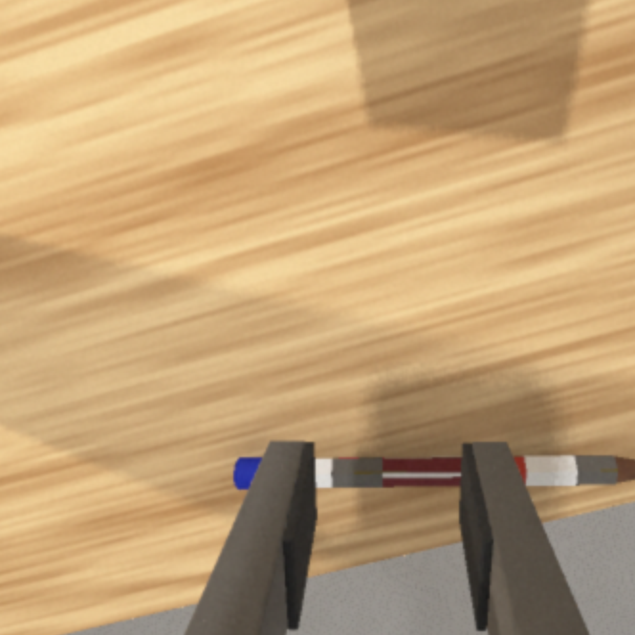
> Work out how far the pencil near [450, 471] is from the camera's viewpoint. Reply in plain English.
The pencil near [450, 471] lies at roughly 0.194 meters from the camera.
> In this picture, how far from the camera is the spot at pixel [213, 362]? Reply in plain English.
By my estimate, the spot at pixel [213, 362] is 0.198 meters from the camera.
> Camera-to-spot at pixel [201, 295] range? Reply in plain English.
Relative to the camera, the spot at pixel [201, 295] sits at a depth of 0.190 meters.
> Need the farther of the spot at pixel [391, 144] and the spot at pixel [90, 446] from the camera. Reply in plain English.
Of the pair the spot at pixel [391, 144] and the spot at pixel [90, 446], the one farther out is the spot at pixel [90, 446].
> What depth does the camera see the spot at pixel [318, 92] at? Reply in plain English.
Relative to the camera, the spot at pixel [318, 92] sits at a depth of 0.165 meters.
